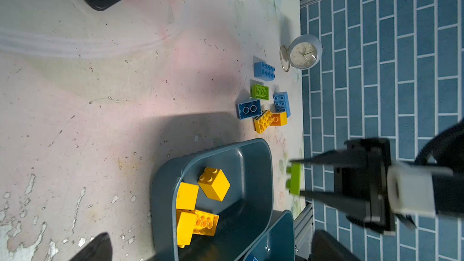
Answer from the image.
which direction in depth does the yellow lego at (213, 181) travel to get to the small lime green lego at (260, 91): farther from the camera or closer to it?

farther

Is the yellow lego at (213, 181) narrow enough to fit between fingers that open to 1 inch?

nope

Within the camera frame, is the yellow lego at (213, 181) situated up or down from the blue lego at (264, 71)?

down

